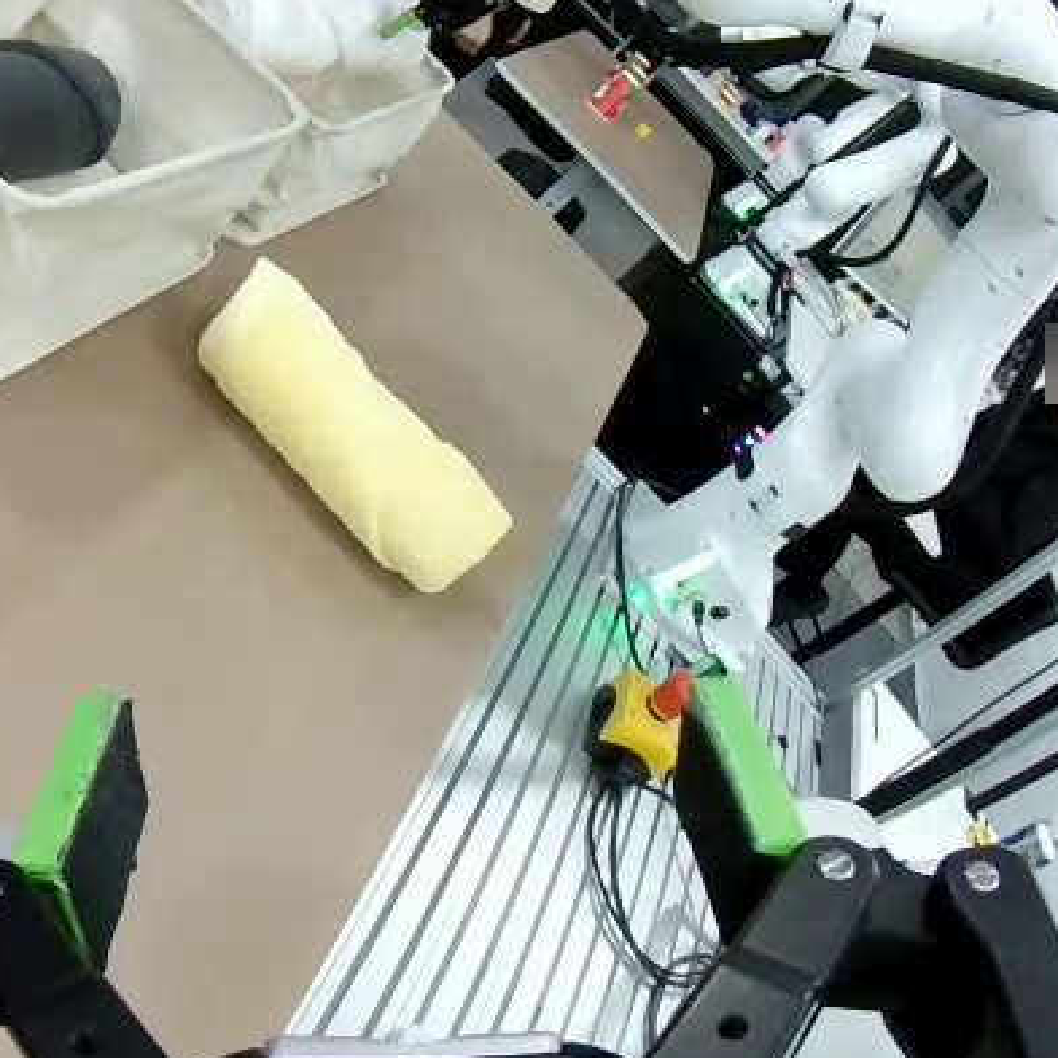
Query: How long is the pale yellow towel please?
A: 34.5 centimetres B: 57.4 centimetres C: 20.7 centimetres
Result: C: 20.7 centimetres
